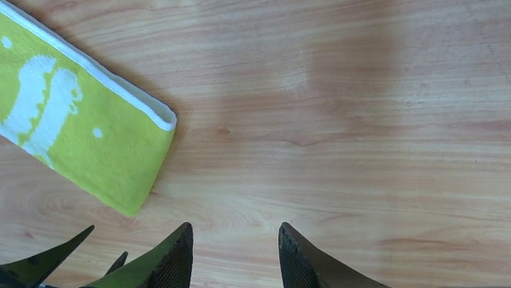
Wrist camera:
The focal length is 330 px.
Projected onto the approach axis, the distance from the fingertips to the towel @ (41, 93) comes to 16 cm.
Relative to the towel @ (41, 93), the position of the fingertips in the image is lower.
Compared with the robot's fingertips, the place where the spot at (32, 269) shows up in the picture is lower.
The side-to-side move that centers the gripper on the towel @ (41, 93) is 17 cm to the left.
